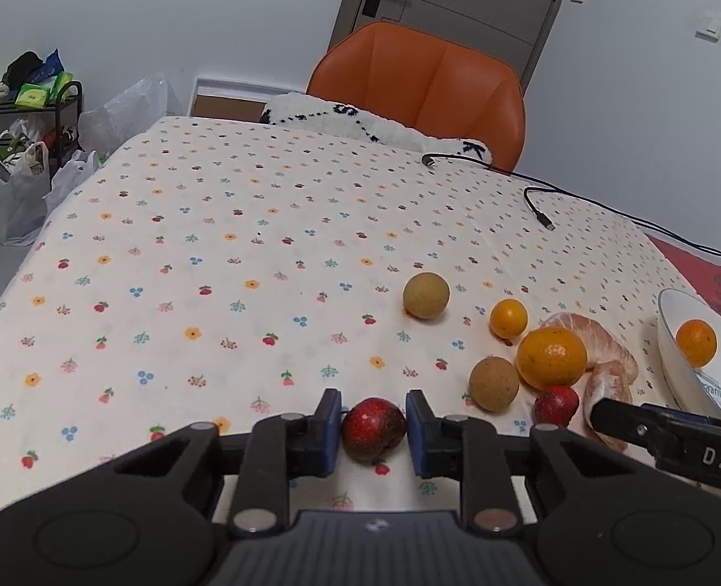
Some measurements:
Question: Is the orange chair at <424, 83> or is the surface at <525, 227> the farther one from the camera? Tell me briefly.
Answer: Looks like the orange chair at <424, 83>.

Question: What depth does the camera see the dark red fruit at <375, 429> at (cm)? Tell me briefly.
Answer: Roughly 14.1 centimeters.

Question: nearer the camera? the surface at <507, 10> or the surface at <321, 168>
Tell me briefly.
Answer: Looks like the surface at <321, 168>.

Question: How much further from the lens than the surface at <687, 88> is the surface at <106, 111> (cm)? Tell me briefly.
Answer: About 32.5 centimeters further away.

Question: Is the camera more than 30 centimeters away from the surface at <510, 210>?
Answer: Yes

Question: Judging from the image, how far is the dark red fruit at <375, 429> from the surface at <507, 10> (cm)? Tell me briefly.
Answer: About 183.8 centimeters apart.

